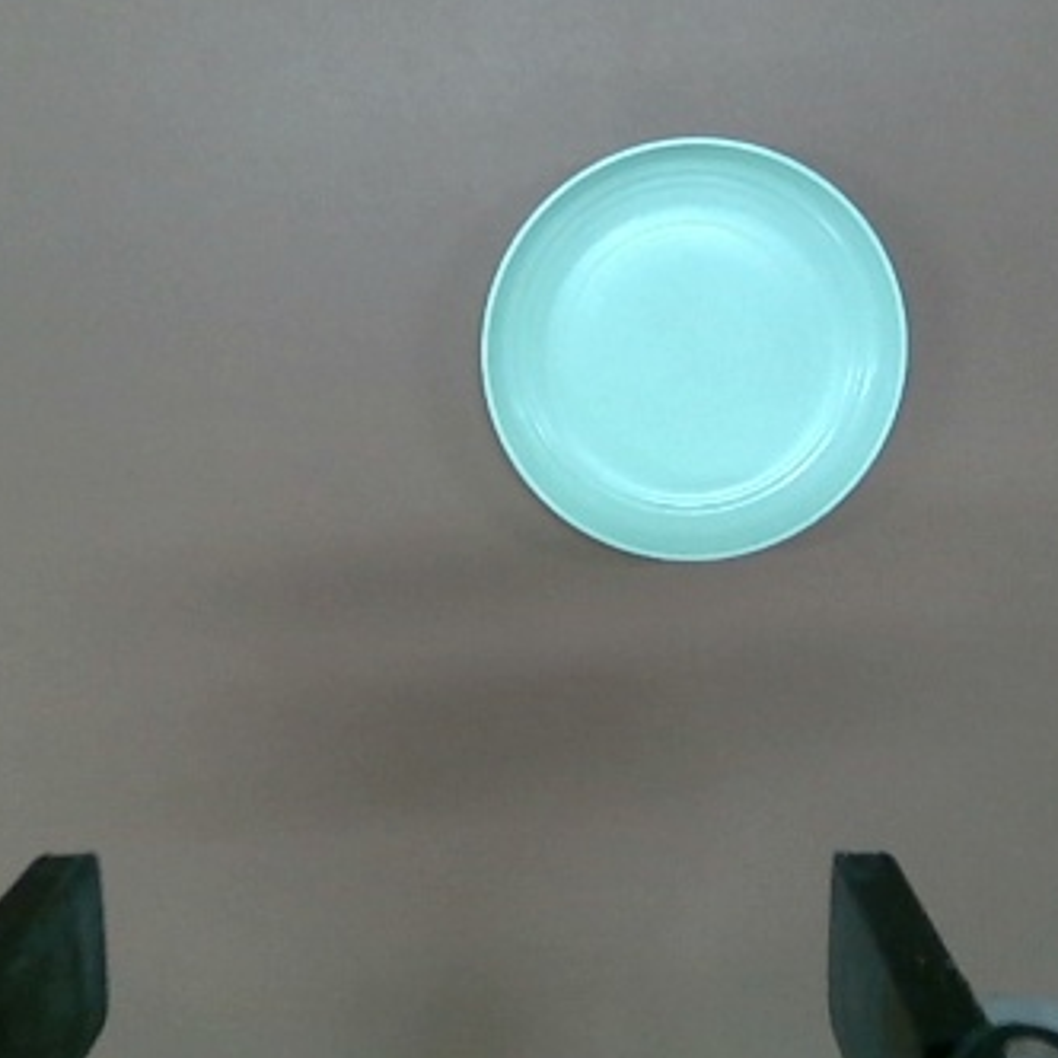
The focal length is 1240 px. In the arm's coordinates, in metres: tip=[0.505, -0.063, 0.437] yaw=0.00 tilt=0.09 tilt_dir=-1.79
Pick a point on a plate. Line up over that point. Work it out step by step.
Plate: at (699, 317)
Spot straight below the gripper: (543, 388)
Offset right in the picture ≈ 0.075 m
Offset up in the picture ≈ 0.032 m
Picture right, in the arm's axes = (cos(yaw), sin(yaw)) = (cos(0.00), sin(0.00)) = (1.000, 0.000)
Picture up, in the arm's axes = (-sin(yaw), cos(yaw)) = (0.000, 1.000)
Move = offset right × picture right + offset up × picture up = 0.075 × (1.000, 0.000) + 0.032 × (0.000, 1.000) = (0.075, 0.032) m
Target = tip + move = (0.505, -0.063) + (0.075, 0.032) = (0.580, -0.031) m
Distance to move = √(0.075² + 0.032²) = 0.082 m
Lined up already (within 0.02 m)? 0.082 ≥ 0.02, so no
